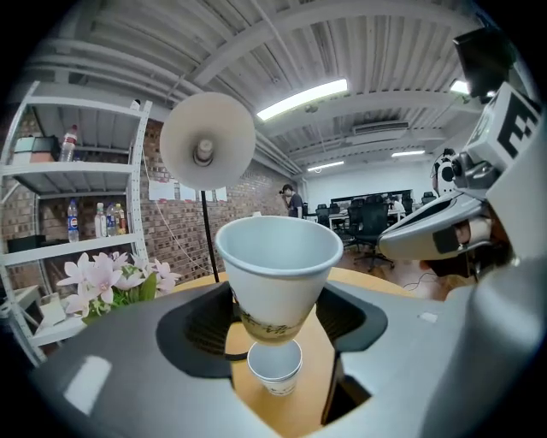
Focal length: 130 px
1. how far is it the surface at (292, 170) to the large paper cup at pixel (278, 256)
482 cm
2. How far does the large paper cup at pixel (278, 256) lie from the point of view of this shot?
12 cm
3. Less than 700 cm from the camera: is that where the surface at (270, 200) is? Reply YES or NO.
YES
4. The surface at (277, 161) and the surface at (287, 170): distance?
113 cm
5. the depth at the surface at (277, 161)?
351 cm
6. Depth comparison between the surface at (163, 136) and the surface at (287, 170): which is farther?
the surface at (287, 170)
7. Check whether the distance from the camera to the surface at (285, 254) is below 20 cm. Reply YES or NO.
YES
8. Please compare the surface at (292, 170) and the surface at (326, 139) and say which is nearer to the camera.
the surface at (326, 139)
